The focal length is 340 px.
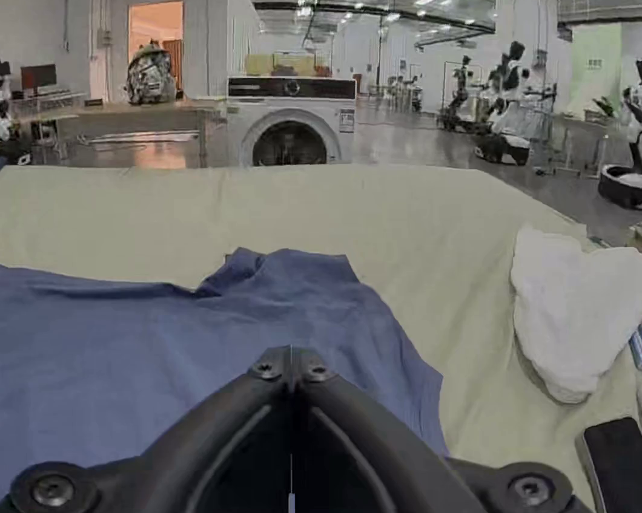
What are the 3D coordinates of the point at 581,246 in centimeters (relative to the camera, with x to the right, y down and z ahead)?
(51.4, 0.2, 56.3)

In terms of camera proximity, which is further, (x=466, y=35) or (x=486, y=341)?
(x=466, y=35)

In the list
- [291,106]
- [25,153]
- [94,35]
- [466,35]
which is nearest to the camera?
[291,106]

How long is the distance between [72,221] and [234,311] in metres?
0.449

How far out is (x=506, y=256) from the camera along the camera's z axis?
1.833 ft

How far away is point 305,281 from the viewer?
1.477 feet

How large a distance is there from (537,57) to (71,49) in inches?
334.75

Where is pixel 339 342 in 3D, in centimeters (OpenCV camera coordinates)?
(2.1, 9.4, 37.1)

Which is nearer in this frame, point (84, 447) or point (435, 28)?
point (84, 447)

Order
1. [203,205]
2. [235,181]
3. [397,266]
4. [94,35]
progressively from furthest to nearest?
[94,35] → [235,181] → [203,205] → [397,266]

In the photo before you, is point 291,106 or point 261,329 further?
point 291,106

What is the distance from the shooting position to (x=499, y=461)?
0.249 m

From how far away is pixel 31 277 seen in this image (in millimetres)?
399

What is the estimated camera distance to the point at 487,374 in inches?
13.25

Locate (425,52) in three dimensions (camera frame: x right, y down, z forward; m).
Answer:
(2.339, -4.240, 6.254)

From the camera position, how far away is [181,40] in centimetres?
510.3

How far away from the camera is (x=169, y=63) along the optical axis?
1.251 metres

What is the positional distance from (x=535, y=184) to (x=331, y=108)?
9.402 ft

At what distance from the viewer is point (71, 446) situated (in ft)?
0.733

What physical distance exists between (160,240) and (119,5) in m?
6.875

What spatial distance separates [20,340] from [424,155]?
450.5 cm

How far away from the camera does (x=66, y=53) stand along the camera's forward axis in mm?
4104

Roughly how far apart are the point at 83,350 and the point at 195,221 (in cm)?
35.3
